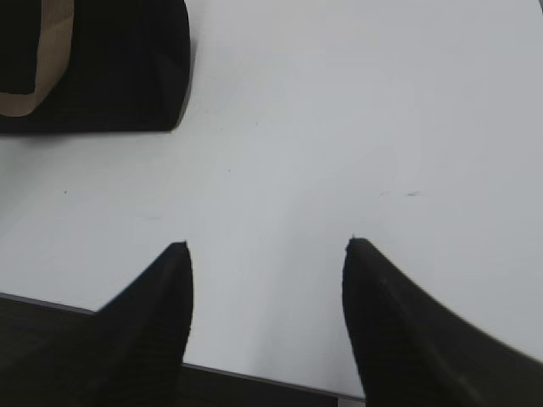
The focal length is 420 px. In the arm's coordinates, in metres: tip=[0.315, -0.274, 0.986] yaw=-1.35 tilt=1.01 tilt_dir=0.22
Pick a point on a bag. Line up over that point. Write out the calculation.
Bag: pixel (35, 25)
Where the gripper would land: (267, 388)
Gap right in the image ≈ -0.192 m
Gap up in the image ≈ 0.269 m
Image right, in the arm's axes = (cos(yaw), sin(yaw)) = (cos(-1.35), sin(-1.35)) = (0.219, -0.976)
Image up, in the arm's axes = (-sin(yaw), cos(yaw)) = (0.976, 0.219)
Move = gap right · image right + gap up · image up = -0.192 · (0.219, -0.976) + 0.269 · (0.976, 0.219) = (0.220, 0.246) m
New position = tip + move = (0.315, -0.274) + (0.220, 0.246) = (0.535, -0.028) m
Length of the move = √(0.220² + 0.246²) = 0.330 m
Lined up already (within 0.02 m)? 0.330 ≥ 0.02, so no
